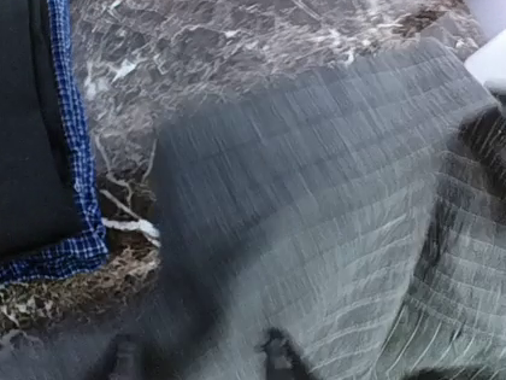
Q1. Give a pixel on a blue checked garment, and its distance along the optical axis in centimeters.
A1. (64, 256), 19.2 centimeters

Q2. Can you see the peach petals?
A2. no

